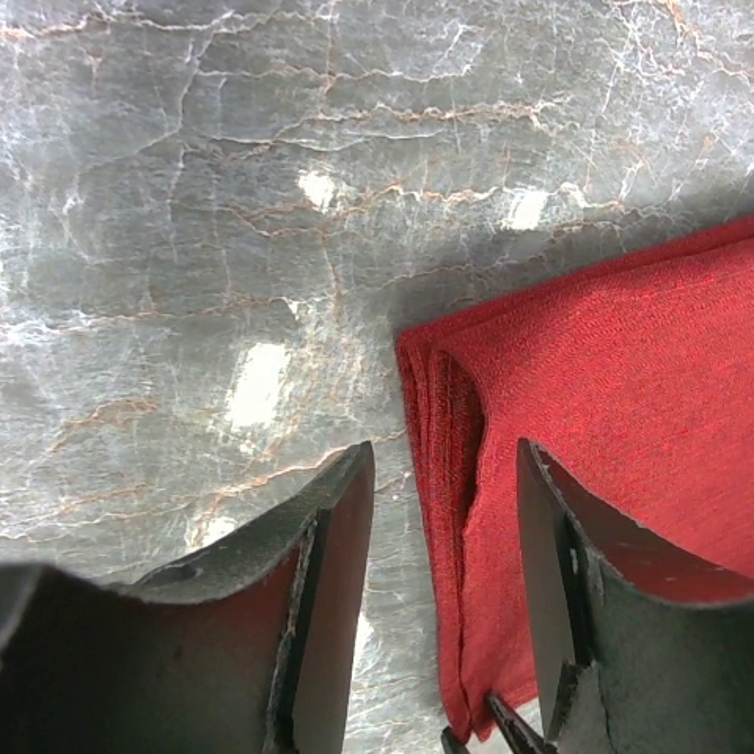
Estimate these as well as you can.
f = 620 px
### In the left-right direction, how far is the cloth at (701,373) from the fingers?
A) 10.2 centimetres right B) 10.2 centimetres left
A

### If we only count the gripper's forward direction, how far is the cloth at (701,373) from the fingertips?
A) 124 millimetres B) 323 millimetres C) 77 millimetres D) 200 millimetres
C

